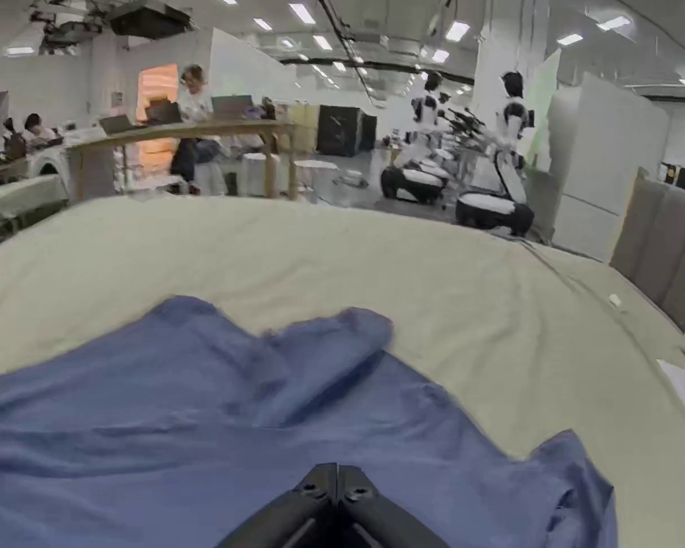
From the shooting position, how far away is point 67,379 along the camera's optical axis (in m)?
0.245

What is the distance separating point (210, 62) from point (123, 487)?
7.601 metres

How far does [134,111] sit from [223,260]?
8228mm

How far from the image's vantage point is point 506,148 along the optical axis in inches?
96.20

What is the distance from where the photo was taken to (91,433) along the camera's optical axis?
0.195m

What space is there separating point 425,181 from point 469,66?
18.271 ft

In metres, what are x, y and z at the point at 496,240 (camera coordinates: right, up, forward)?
(0.449, 0.110, 0.882)

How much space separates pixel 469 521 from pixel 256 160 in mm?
2914

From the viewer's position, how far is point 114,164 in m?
2.324

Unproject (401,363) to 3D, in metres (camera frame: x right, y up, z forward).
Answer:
(0.061, -0.092, 0.321)

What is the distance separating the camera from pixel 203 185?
2745mm

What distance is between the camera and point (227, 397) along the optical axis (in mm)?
251

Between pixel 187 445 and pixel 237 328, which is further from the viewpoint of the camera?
pixel 237 328

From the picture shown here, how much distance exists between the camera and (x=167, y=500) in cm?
15.9

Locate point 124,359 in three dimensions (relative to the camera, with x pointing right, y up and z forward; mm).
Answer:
(-233, -82, 284)

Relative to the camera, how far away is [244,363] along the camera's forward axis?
30.3 centimetres

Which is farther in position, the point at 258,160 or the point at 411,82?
the point at 411,82

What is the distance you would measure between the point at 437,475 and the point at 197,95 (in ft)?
9.834

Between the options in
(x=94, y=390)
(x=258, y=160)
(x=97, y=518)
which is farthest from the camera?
(x=258, y=160)

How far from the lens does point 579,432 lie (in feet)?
0.843

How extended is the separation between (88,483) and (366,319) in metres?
0.324

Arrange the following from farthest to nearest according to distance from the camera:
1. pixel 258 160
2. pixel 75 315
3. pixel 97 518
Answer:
1. pixel 258 160
2. pixel 75 315
3. pixel 97 518

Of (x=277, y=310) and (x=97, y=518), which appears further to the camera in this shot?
(x=277, y=310)
